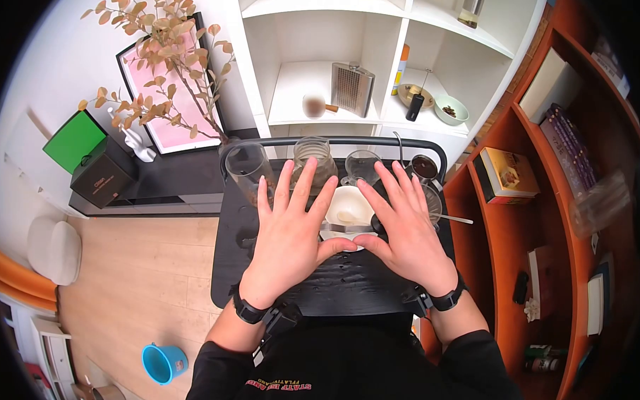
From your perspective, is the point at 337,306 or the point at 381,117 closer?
the point at 337,306

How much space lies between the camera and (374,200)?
25.5 cm

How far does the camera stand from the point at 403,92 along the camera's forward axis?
629mm

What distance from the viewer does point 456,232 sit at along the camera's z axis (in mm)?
788

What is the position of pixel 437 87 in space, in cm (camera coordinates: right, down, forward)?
(51.4, -50.1, 75.6)

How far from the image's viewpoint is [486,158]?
23.00 inches

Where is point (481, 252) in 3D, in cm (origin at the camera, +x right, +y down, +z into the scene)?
(72.9, 22.5, 75.3)

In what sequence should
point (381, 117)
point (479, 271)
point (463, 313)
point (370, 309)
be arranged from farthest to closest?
point (479, 271) > point (381, 117) > point (370, 309) > point (463, 313)

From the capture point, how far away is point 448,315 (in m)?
0.260

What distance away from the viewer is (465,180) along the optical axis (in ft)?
2.364

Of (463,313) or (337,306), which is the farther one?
(337,306)

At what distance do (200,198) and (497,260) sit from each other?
1420 millimetres

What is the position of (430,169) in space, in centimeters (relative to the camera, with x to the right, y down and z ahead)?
(26.9, -7.6, 47.6)

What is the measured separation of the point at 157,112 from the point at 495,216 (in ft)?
4.199

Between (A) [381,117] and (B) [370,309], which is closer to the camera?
(B) [370,309]

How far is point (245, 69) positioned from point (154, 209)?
4.119 feet

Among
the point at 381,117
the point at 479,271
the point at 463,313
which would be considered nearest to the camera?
the point at 463,313

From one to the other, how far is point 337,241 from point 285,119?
512 millimetres

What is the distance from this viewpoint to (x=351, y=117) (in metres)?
0.630

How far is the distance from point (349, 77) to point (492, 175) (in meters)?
0.563

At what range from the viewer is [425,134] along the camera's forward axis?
0.641 m

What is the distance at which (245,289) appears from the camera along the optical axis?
255mm

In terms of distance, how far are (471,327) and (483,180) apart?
579 mm
